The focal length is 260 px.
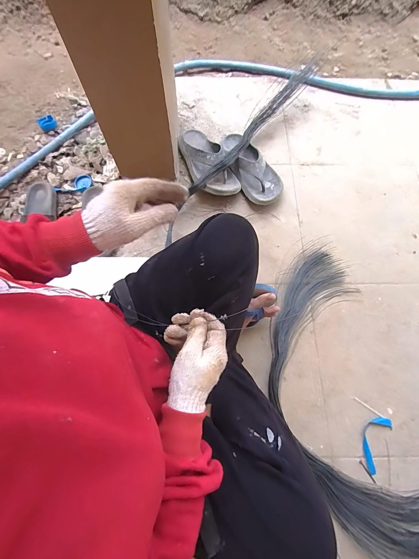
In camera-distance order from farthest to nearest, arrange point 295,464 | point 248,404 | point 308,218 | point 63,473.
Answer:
point 308,218, point 248,404, point 295,464, point 63,473

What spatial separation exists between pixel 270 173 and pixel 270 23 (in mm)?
744

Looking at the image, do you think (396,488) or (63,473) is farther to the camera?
(396,488)

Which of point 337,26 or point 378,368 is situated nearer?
point 378,368

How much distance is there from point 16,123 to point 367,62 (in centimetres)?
133.2

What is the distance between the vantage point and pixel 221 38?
1041mm

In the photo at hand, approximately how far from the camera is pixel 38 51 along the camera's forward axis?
1.039 m

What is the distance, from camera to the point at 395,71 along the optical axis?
3.220 ft

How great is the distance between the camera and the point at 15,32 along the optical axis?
1.084 meters

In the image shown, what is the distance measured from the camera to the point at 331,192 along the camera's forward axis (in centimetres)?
78.9

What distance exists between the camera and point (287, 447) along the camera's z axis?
1.368 ft

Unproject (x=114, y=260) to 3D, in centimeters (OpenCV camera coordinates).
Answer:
(-25.4, -5.1, 69.8)

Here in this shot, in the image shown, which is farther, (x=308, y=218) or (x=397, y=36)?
(x=397, y=36)

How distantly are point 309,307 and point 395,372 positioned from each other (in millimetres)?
241

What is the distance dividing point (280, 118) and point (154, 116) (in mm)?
470

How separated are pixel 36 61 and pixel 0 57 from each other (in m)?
0.153

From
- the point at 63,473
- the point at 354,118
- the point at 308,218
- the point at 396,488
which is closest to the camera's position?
the point at 63,473

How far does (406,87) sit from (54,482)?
54.70 inches

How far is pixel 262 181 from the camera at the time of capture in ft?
2.470

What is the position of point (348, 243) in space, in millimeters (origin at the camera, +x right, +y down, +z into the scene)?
(383, -100, 722)

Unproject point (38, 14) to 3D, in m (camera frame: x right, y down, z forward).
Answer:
(-0.699, -1.083, 1.073)

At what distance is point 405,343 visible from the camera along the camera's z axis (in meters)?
0.643

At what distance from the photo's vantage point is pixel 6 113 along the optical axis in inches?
37.49
